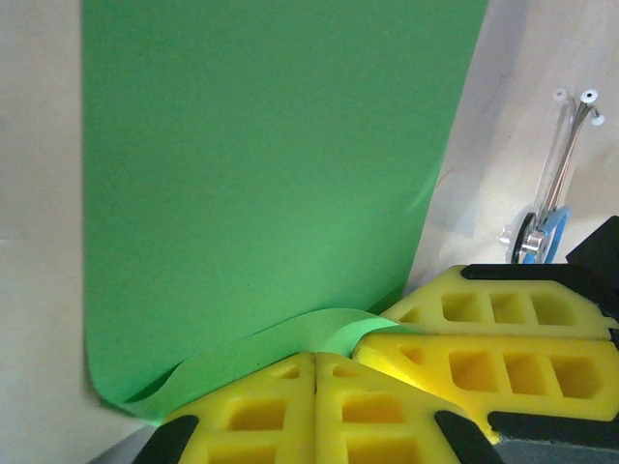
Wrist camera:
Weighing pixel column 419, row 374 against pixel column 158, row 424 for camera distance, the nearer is pixel column 158, row 424.
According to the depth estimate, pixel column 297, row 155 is 2.8 inches from the camera.
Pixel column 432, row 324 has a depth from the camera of 4.1 inches.
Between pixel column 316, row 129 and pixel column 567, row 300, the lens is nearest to pixel column 316, row 129.
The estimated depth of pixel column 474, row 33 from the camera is 4.6 inches.
